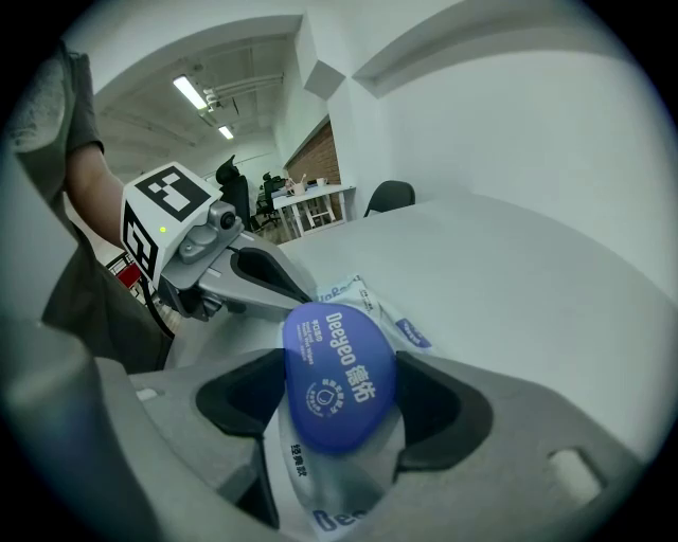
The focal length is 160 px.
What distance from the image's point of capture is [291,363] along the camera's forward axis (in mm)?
91

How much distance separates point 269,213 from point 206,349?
3.877m

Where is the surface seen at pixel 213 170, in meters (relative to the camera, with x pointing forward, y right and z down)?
(3.557, -3.822, -3.032)

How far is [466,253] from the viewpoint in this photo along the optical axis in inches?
8.63

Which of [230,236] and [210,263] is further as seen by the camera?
[230,236]

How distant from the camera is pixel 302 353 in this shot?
0.313ft

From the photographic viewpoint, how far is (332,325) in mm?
106

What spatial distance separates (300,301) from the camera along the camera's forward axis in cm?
15.2

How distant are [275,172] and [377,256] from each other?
6.069 m

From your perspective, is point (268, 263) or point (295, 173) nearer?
point (268, 263)

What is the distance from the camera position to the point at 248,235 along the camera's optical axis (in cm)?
16.8

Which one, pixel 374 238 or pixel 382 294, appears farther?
pixel 374 238

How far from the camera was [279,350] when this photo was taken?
0.088 meters

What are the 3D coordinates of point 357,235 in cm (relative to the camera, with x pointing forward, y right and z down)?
(33.9, 3.6, -7.9)

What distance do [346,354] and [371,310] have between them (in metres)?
0.052

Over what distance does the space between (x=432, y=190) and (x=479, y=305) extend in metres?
0.815

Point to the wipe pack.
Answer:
(309,482)

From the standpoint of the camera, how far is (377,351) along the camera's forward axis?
0.093 meters
